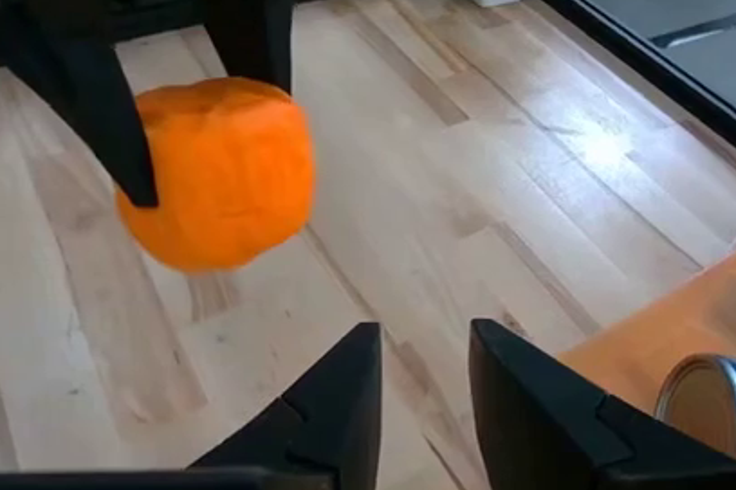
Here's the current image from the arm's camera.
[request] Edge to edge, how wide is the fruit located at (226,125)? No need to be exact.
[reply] 0.05 m
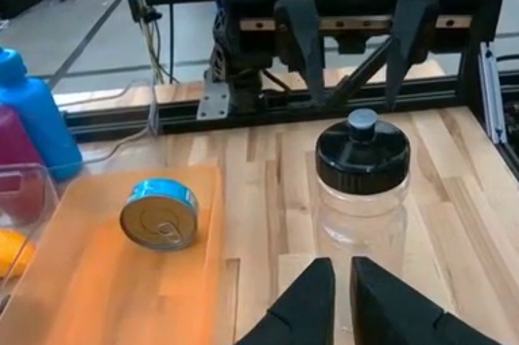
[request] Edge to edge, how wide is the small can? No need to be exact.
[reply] 0.08 m
